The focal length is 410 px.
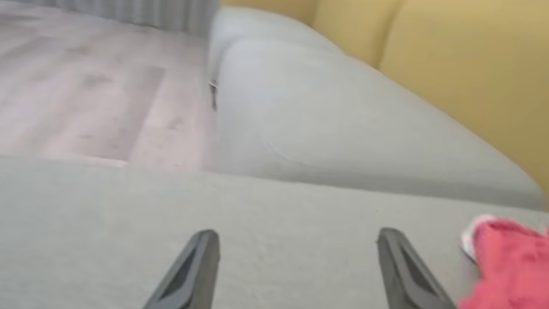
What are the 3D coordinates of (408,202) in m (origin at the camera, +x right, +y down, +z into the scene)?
(0.151, 0.054, 0.449)

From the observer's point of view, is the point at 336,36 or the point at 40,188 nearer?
the point at 40,188

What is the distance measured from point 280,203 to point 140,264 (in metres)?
0.152

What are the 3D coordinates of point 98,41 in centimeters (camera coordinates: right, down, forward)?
(-105.5, -67.4, 259.3)

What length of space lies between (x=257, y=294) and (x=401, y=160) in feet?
1.529

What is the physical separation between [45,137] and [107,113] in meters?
0.307

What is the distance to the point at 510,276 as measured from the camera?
249 millimetres

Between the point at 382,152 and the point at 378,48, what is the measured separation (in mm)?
1174

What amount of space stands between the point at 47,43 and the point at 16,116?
1091 mm

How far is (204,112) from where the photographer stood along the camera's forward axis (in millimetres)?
1769

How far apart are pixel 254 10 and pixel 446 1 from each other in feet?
4.579

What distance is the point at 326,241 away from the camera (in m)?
0.324

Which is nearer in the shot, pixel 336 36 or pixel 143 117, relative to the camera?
pixel 143 117

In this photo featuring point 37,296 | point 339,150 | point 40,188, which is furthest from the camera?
point 339,150

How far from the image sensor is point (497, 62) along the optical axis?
3.252ft

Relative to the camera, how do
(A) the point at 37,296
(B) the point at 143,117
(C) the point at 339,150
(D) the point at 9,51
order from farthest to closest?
1. (D) the point at 9,51
2. (B) the point at 143,117
3. (C) the point at 339,150
4. (A) the point at 37,296

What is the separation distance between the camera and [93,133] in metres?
1.362

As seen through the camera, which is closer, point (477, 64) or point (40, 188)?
point (40, 188)

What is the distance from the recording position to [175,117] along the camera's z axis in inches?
64.58

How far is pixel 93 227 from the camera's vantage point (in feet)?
0.965

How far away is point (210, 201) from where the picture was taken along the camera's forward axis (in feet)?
1.183

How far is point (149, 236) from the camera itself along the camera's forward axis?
0.962ft

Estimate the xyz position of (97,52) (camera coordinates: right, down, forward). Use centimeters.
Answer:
(-97.0, -55.4, 235.5)
